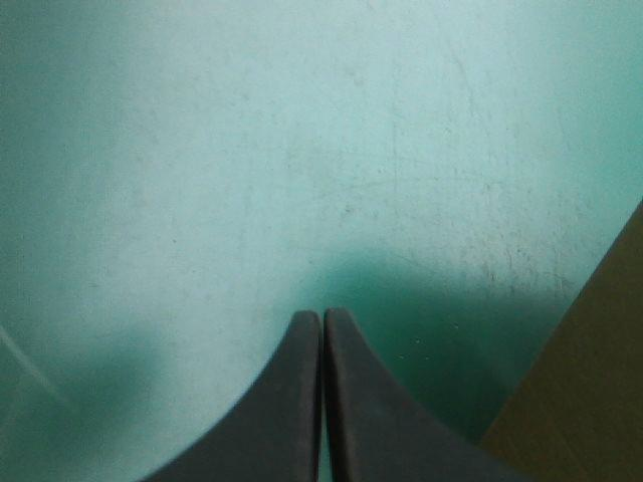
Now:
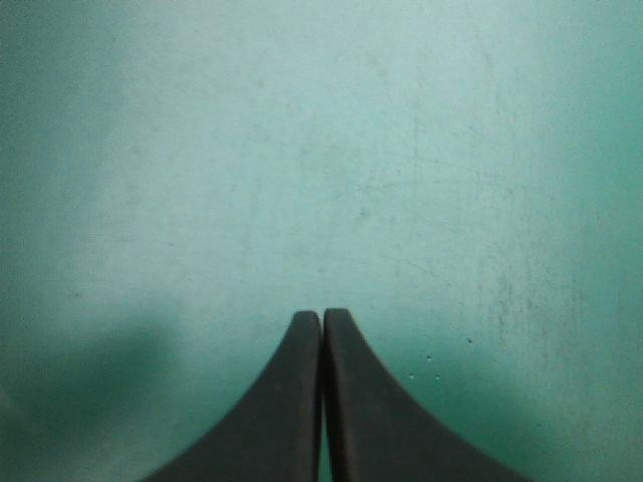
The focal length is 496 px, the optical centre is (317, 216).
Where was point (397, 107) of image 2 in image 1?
[375, 113]
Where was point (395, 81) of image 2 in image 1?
[372, 89]
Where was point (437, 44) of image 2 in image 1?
[410, 54]
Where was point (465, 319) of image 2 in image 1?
[450, 305]
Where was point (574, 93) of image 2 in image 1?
[546, 93]
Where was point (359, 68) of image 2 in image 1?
[337, 79]
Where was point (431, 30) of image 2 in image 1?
[404, 42]
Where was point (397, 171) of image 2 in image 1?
[378, 170]
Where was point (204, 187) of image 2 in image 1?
[200, 190]
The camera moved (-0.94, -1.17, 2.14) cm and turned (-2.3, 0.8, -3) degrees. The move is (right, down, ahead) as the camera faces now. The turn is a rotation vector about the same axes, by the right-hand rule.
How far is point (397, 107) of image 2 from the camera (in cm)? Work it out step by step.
Match in image 1: (375, 113)
Lens distortion: small
With the camera's turn undone = (375, 113) rotated by (2.3, -0.8, 3) degrees = (374, 95)
Disparity in x = 374 - 397 = -23 px
Pixels from centre = 374 - 317 = 57 px
Depth = (focal length * move right - pixels from centre * move ahead) / disparity = (496 * (-0.94) - 57 * 2.14) / (-23) = (-466.24 - 121.98) / (-23) = -588.22 / (-23) = 25.6 cm
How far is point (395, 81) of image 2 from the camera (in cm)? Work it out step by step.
Match in image 1: (372, 89)
Lens distortion: small
With the camera's turn undone = (372, 89) rotated by (2.3, -0.8, 3) degrees = (373, 71)
Disparity in x = 373 - 395 = -22 px
Pixels from centre = 373 - 317 = 56 px
Depth = (focal length * move right - pixels from centre * move ahead) / disparity = (496 * (-0.94) - 56 * 2.14) / (-22) = (-466.24 - 119.84) / (-22) = -586.08 / (-22) = 26.6 cm
